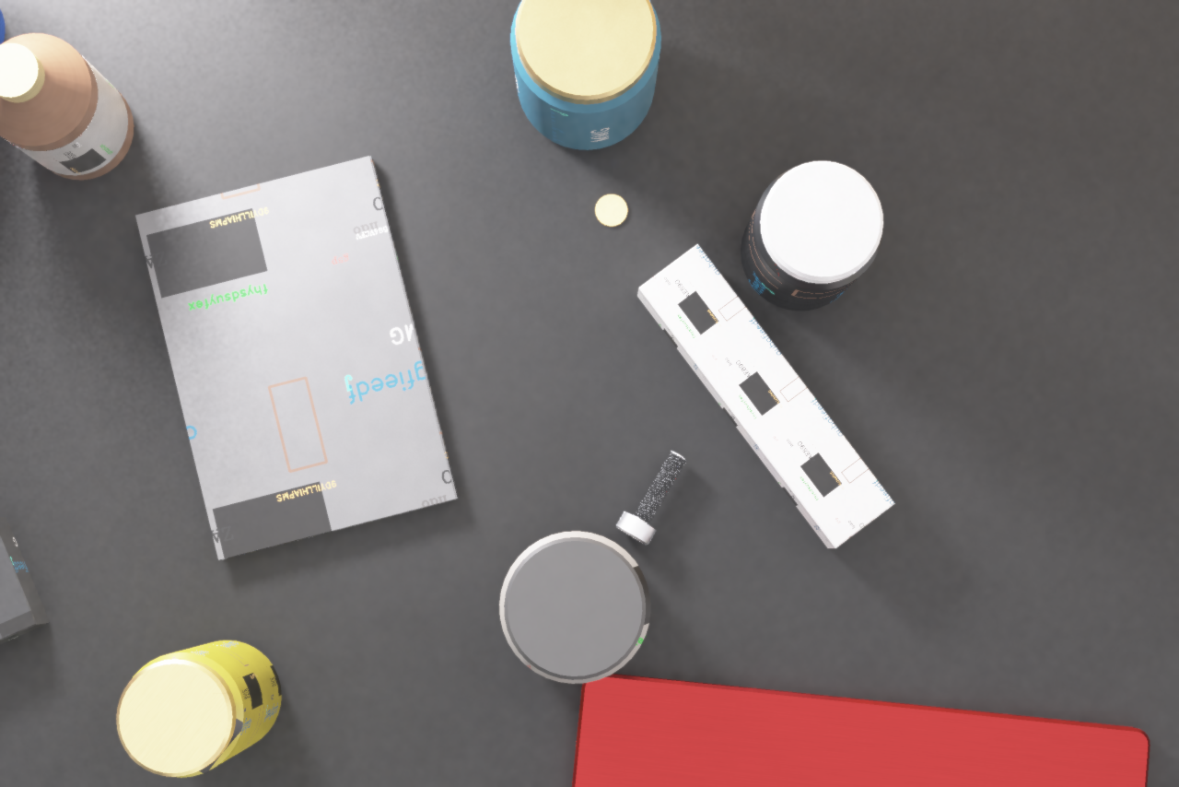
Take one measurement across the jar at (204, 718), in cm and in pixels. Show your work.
Real size ≈ 6.6 cm
Endpoints: (172, 654), (225, 761)
Apparent size = √((225 - 172)² + (761 - 654)²) = 119 px
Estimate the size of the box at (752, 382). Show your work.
Real size ≈ 19.4 cm
Endpoints: (666, 267), (862, 527)
Apparent size = √((862 - 666)² + (527 - 267)²) = 326 px
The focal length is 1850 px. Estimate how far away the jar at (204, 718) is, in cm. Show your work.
Depth = focal length · real size / apparent size = 1850 · 6.6 / 119 = 102.6 cm
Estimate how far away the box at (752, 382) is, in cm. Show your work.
Depth = focal length · real size / apparent size = 1850 · 19.4 / 326 = 110.1 cm
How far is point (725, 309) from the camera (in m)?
1.108
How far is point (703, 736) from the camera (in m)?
1.112
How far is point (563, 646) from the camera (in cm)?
98.9
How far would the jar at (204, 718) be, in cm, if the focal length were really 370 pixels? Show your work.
Depth = focal length · real size / apparent size = 370 · 6.6 / 119 = 20.5 cm
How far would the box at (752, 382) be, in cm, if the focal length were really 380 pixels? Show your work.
Depth = focal length · real size / apparent size = 380 · 19.4 / 326 = 22.6 cm
